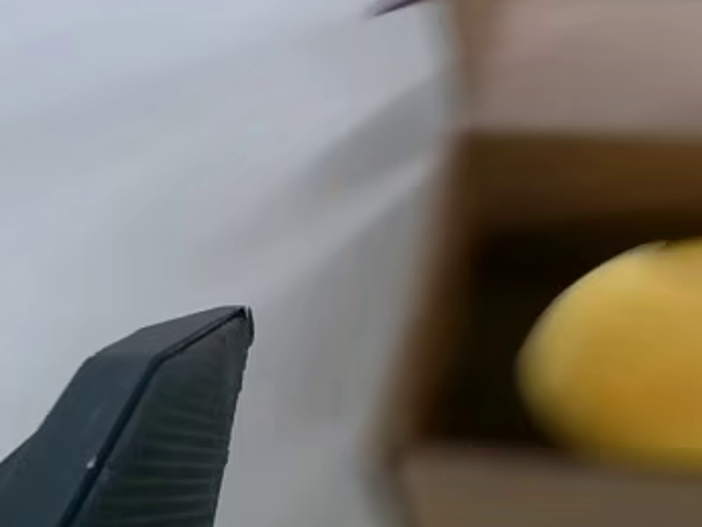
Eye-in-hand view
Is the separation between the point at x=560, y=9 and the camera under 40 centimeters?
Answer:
yes
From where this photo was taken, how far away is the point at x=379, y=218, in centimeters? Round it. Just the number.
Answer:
26
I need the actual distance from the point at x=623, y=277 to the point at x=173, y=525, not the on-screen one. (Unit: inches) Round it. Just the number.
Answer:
5
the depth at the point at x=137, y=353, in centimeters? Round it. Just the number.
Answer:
8
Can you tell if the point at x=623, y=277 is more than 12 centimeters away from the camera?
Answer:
yes
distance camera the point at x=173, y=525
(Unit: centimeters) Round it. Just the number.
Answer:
8
